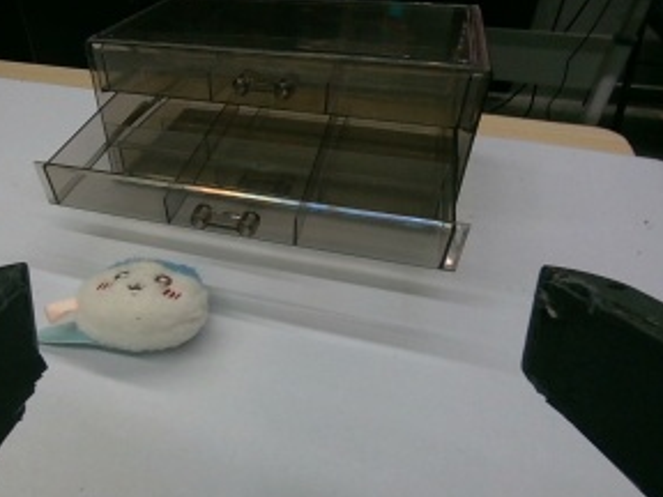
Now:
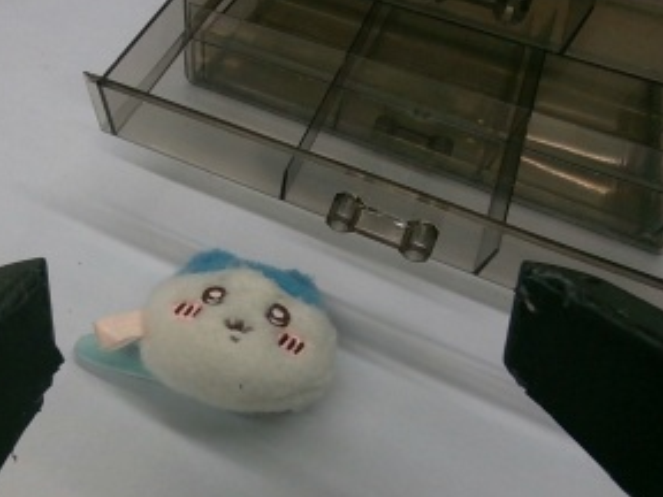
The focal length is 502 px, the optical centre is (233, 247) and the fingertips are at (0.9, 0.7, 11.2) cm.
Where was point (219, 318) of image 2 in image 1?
[124, 285]
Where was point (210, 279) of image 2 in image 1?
[119, 268]
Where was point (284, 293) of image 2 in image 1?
[168, 269]
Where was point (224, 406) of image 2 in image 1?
[133, 344]
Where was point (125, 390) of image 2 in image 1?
[69, 357]
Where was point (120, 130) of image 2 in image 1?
[63, 200]
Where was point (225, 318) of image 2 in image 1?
[127, 284]
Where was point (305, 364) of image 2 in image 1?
[182, 303]
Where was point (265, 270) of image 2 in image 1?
[158, 261]
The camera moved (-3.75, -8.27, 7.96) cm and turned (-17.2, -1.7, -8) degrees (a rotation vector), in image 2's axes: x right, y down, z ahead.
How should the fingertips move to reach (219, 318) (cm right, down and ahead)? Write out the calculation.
Match in image 1: (124, 285)
Lens distortion: small
Without the rotation = (124, 285) rotated by (17.2, 1.7, 8) degrees = (143, 118)
Disparity in y = 118 − 318 = -200 px
Pixels from centre = 118 − 247 = -129 px
Depth = (focal length × move down − pixels from centre × move ahead) ÷ disparity = (502 × (-8.27) − (-129) × 7.96) ÷ (-200) = (-4151.54 − (-1026.84)) ÷ (-200) = -3124.7 ÷ (-200) = 15.6 cm
Right of the camera = (x − centre x) × depth ÷ focal length = (219 − 233) × 15.6 ÷ 502 = -0.4 cm
Down from the camera = (y − centre y) × depth ÷ focal length = (318 − 247) × 15.6 ÷ 502 = 2.2 cm
From the fingertips = (right, down, depth) − fingertips = (-0.4, 2.2, 15.6) − (0.9, 0.7, 11.2) = (-1.3, 1.5, 4.4) cm
Between the fingers? no
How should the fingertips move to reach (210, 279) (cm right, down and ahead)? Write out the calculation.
Match in image 1: (119, 268)
Lens distortion: small
Without the rotation = (119, 268) rotated by (17.2, 1.7, 8) degrees = (140, 99)
Disparity in y = 99 − 279 = -180 px
Pixels from centre = 99 − 247 = -148 px
Depth = (focal length × move down − pixels from centre × move ahead) ÷ disparity = (502 × (-8.27) − (-148) × 7.96) ÷ (-180) = (-4151.54 − (-1178.08)) ÷ (-180) = -2973.46 ÷ (-180) = 16.5 cm
Right of the camera = (x − centre x) × depth ÷ focal length = (210 − 233) × 16.5 ÷ 502 = -0.8 cm
Down from the camera = (y − centre y) × depth ÷ focal length = (279 − 247) × 16.5 ÷ 502 = 1.1 cm
From the fingertips = (right, down, depth) − fingertips = (-0.8, 1.1, 16.5) − (0.9, 0.7, 11.2) = (-1.7, 0.4, 5.3) cm
Between the fingers? no
